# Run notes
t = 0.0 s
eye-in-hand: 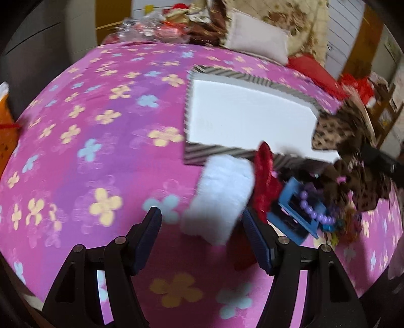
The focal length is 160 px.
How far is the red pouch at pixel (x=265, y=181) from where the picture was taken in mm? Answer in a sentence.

I'd say 128 mm.

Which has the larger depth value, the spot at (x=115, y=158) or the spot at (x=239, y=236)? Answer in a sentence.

The spot at (x=115, y=158) lies farther out.

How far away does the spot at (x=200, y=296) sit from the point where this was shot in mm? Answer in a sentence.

It's about 104 mm away.

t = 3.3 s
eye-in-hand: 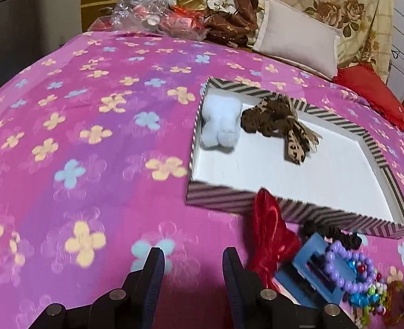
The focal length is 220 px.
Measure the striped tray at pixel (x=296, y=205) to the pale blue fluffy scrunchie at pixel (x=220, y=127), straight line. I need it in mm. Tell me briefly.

About 116 mm apart.

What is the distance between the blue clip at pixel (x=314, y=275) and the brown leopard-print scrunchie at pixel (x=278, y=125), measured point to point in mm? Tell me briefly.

approx 205 mm

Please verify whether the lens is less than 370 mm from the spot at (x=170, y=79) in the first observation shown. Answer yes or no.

yes

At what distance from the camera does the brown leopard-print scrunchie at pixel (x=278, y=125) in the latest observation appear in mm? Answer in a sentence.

The camera is 289 mm from the brown leopard-print scrunchie at pixel (x=278, y=125) in the latest observation.

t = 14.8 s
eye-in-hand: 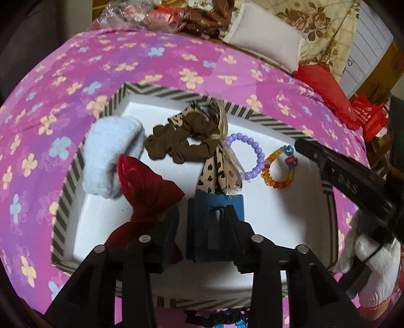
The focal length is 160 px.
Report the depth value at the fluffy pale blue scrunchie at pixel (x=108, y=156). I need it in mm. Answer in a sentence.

That's 115 mm.

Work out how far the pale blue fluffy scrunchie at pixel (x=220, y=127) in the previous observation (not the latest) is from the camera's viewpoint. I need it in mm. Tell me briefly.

240 mm or so.

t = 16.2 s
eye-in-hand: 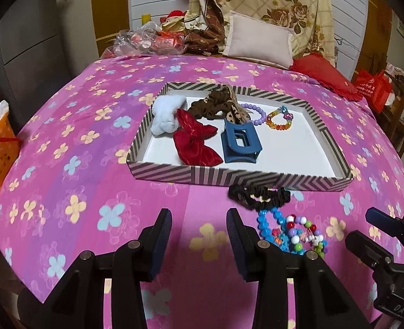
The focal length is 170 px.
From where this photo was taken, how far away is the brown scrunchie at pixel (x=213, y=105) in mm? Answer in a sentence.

It's about 293 mm away.

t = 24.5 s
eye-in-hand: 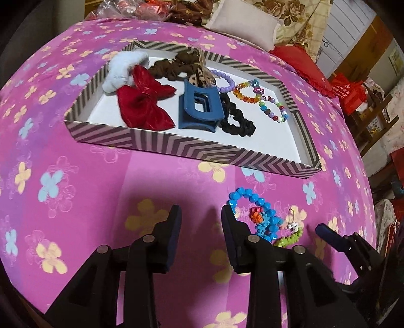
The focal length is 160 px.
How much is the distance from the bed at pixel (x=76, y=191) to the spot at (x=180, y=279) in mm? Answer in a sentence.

I'd say 131 mm.

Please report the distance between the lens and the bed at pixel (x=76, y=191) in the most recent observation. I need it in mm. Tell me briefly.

Approximately 116 mm.

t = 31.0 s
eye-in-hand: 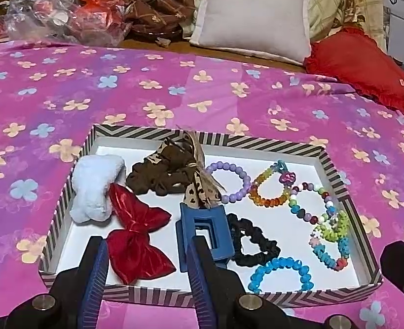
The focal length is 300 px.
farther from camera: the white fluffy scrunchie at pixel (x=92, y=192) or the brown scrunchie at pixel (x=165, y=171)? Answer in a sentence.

My answer is the brown scrunchie.

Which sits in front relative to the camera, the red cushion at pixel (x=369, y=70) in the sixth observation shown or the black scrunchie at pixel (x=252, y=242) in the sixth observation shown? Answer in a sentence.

The black scrunchie is closest.

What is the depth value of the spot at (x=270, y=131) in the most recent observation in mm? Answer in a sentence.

The spot at (x=270, y=131) in the most recent observation sits about 508 mm away.

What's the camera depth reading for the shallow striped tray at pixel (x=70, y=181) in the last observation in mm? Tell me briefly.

304 mm or so.

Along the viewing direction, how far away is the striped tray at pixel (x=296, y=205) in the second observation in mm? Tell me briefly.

Roughly 180 mm.

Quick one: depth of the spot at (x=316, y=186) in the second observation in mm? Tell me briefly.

250 mm or so.

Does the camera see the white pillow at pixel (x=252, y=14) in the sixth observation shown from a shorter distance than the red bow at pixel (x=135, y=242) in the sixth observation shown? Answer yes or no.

no

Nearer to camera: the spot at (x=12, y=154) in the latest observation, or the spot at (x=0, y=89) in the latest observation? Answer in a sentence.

Pretty sure it's the spot at (x=12, y=154) in the latest observation.

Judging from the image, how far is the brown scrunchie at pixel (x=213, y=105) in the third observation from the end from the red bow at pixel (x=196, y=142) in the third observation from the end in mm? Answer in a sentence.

It comes to 104 mm.

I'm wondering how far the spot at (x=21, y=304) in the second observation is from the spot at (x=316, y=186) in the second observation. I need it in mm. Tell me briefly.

roughly 345 mm

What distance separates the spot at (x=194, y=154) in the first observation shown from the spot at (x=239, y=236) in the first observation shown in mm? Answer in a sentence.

My estimate is 95 mm.

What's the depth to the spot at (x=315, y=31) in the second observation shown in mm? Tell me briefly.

791 mm from the camera.

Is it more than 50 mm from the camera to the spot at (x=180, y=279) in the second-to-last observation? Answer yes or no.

yes

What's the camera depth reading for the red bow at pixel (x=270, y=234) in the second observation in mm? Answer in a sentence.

I'd estimate 155 mm.

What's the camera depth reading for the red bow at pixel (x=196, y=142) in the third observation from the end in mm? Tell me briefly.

Close to 231 mm.

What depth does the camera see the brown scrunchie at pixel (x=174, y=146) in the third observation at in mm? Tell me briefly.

Around 160 mm.

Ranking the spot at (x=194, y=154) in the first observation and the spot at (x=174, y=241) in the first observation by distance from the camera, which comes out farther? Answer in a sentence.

The spot at (x=194, y=154) in the first observation lies farther out.

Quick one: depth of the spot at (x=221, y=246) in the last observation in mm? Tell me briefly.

About 280 mm from the camera.

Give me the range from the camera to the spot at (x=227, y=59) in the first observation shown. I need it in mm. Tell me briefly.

436 mm or so.

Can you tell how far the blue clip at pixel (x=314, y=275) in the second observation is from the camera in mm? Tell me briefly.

Somewhere near 143 mm.

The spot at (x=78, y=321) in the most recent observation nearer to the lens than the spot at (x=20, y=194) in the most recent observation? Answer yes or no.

yes

